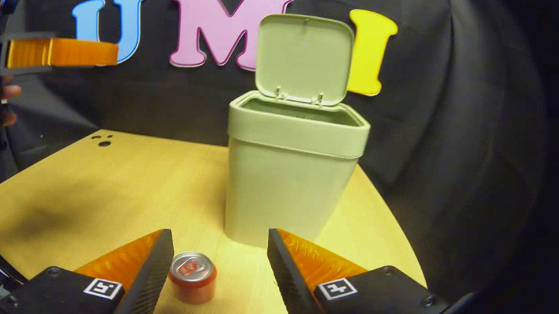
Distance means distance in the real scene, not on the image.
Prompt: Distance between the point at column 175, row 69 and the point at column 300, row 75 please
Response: ~15.6 inches

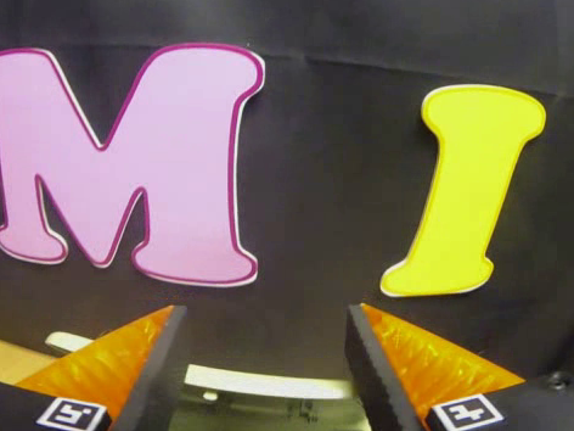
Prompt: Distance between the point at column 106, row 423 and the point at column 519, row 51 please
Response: ~18.7 inches

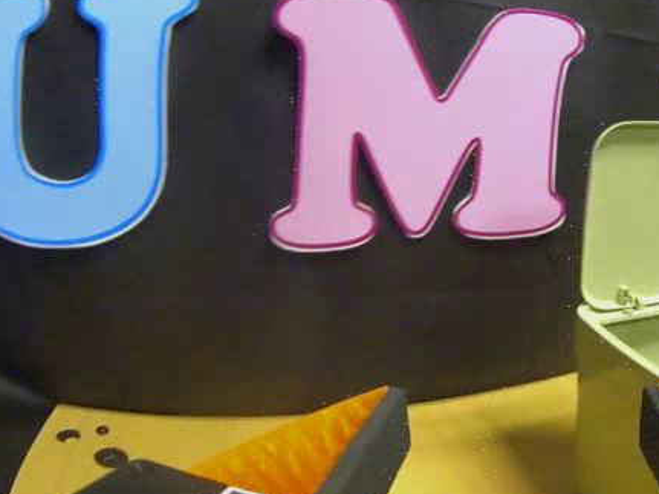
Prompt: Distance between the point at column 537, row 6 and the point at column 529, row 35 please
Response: ~1.7 inches

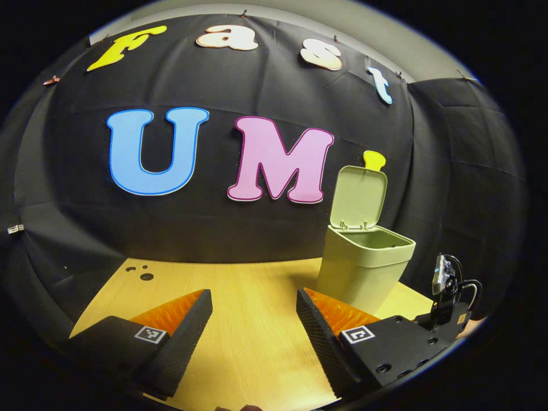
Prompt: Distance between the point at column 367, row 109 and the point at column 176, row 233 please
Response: ~38.4 inches

